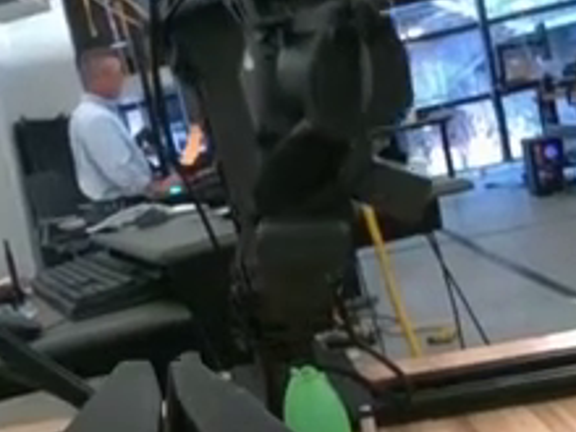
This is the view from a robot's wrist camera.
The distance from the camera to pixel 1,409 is 40 inches.
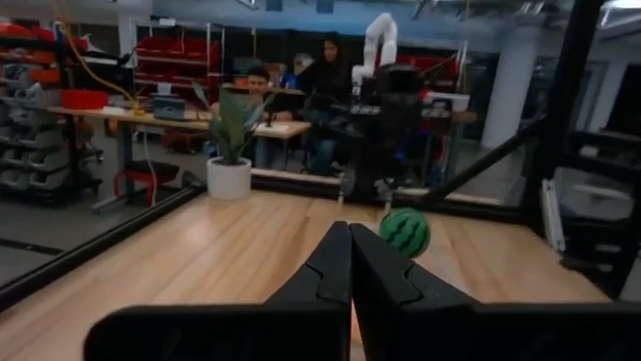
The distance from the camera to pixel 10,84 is 93 inches.
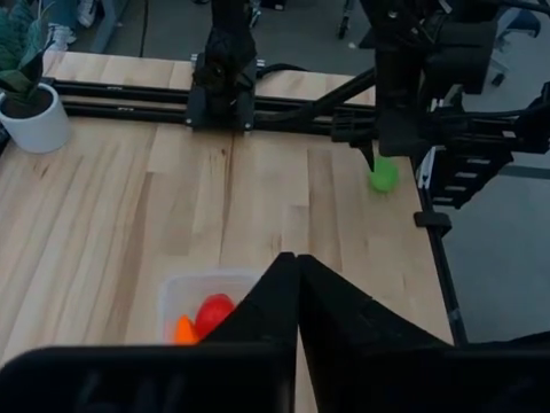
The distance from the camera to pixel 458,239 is 63 inches.
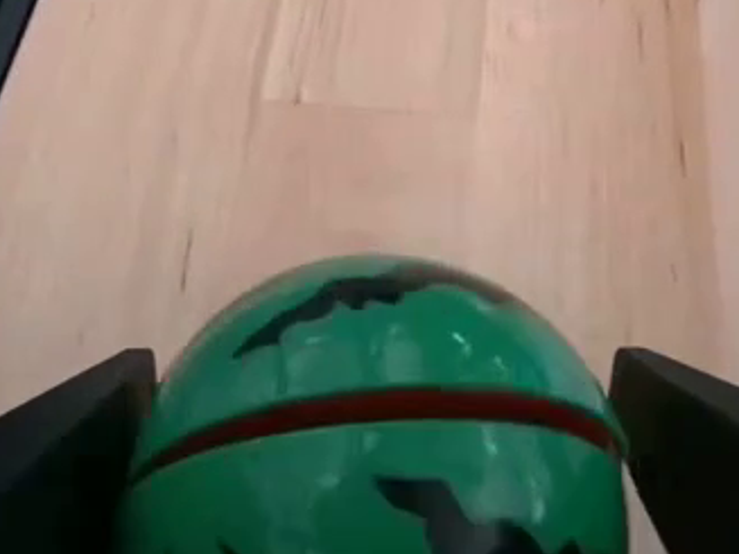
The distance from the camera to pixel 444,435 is 3 inches.
